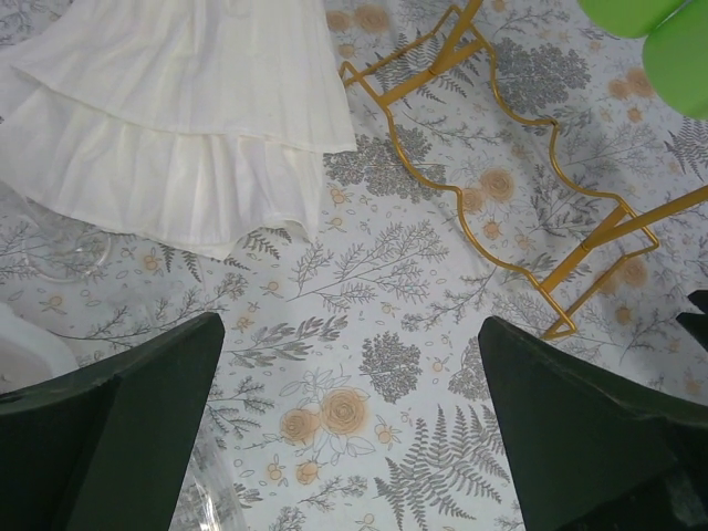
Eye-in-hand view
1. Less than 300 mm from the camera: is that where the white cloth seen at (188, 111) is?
no
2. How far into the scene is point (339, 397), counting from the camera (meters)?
about 0.379 m
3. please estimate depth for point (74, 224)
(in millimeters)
about 365 mm
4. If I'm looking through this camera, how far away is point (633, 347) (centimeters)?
about 45.6 cm
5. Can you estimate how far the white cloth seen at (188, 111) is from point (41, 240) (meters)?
about 0.165 m
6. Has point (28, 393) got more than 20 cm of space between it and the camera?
no
